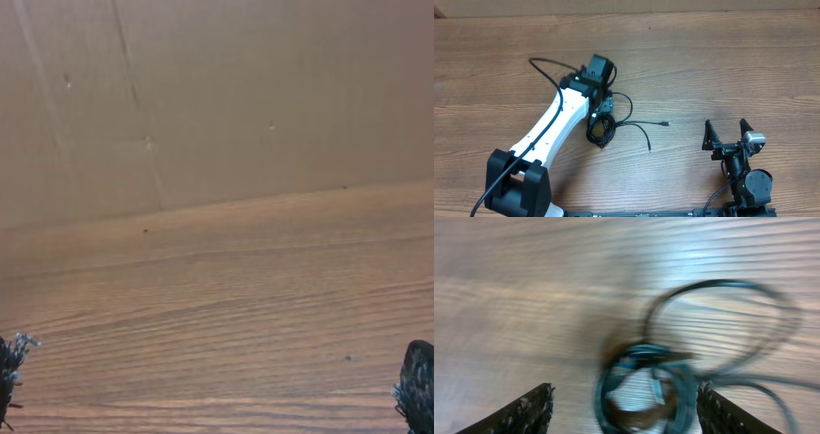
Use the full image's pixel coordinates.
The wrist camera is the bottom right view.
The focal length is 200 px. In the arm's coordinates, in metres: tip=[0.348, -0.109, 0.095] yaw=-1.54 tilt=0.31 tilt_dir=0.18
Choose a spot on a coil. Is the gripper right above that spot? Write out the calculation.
Coil: at (646, 391)
Where the gripper would land: (631, 345)
Error right in the image ≈ 0.017 m
Error up in the image ≈ -0.049 m
Image right, in the arm's axes = (cos(yaw), sin(yaw)) = (cos(-1.54), sin(-1.54)) = (0.031, -1.000)
Image up, in the arm's axes = (-sin(yaw), cos(yaw)) = (1.000, 0.031)
Move = error right × image right + error up × image up = 0.017 × (0.031, -1.000) + (-0.049) × (1.000, 0.031) = (-0.048, -0.019) m
New position = tip + move = (0.348, -0.109) + (-0.048, -0.019) = (0.300, -0.128) m
Distance to move = √((-0.048)² + (-0.019)²) = 0.052 m
Lined up (within 0.02 m)? 0.052 ≥ 0.02, so no
